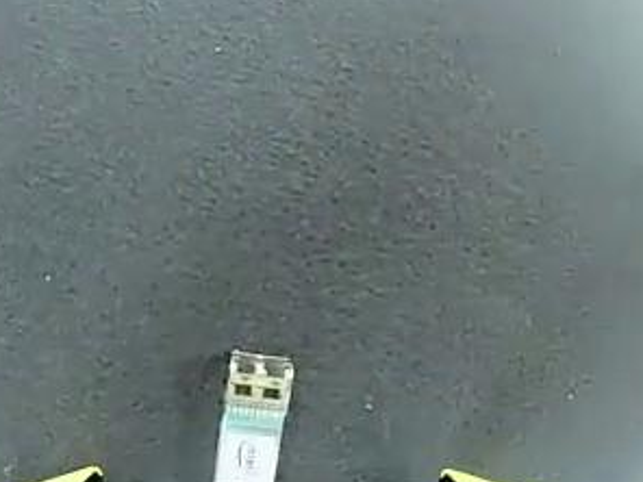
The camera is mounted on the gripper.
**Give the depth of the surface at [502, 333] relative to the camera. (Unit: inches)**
4 in

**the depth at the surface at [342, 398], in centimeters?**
10 cm

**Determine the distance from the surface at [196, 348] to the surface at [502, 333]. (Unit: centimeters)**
8 cm

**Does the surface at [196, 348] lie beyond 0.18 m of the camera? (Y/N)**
N

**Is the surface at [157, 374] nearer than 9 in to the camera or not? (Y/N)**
Y

